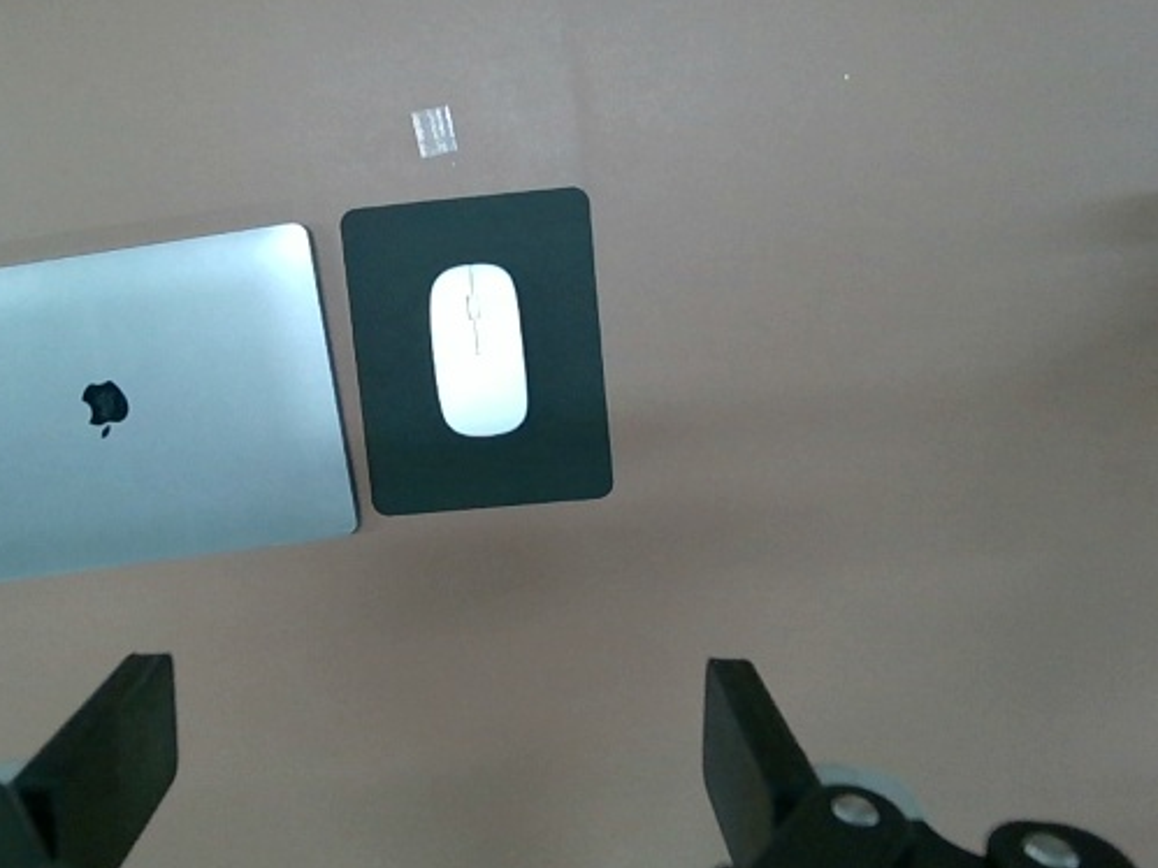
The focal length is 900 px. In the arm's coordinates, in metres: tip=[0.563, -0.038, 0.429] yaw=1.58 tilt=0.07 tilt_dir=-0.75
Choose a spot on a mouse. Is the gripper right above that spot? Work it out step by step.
Mouse: pixel (479, 349)
Where the gripper would land: (514, 344)
Offset right in the picture ≈ -0.023 m
Offset up in the picture ≈ -0.003 m
Picture right, in the arm's axes = (cos(yaw), sin(yaw)) = (cos(1.58), sin(1.58)) = (-0.009, 1.000)
Picture up, in the arm's axes = (-sin(yaw), cos(yaw)) = (-1.000, -0.009)
Move = offset right × picture right + offset up × picture up = -0.023 × (-0.009, 1.000) + (-0.003) × (-1.000, -0.009) = (0.003, -0.023) m
Target = tip + move = (0.563, -0.038) + (0.003, -0.023) = (0.566, -0.061) m
Length of the move = √(0.003² + (-0.023)²) = 0.023 m
Lined up (within 0.02 m)? 0.023 ≥ 0.02, so no
